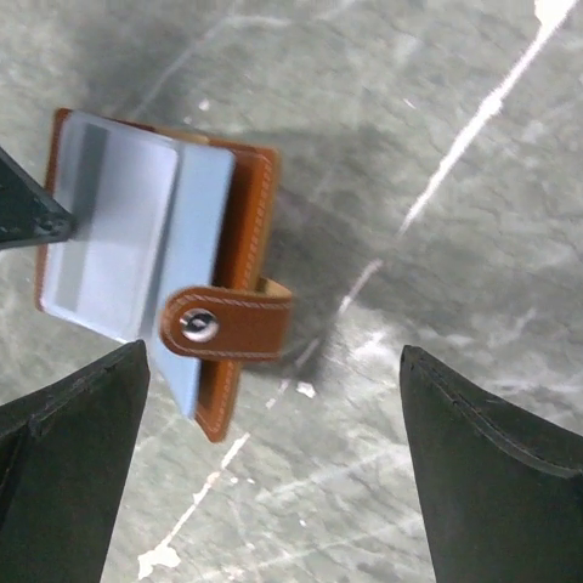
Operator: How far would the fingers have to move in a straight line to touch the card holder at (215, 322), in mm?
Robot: 18 millimeters
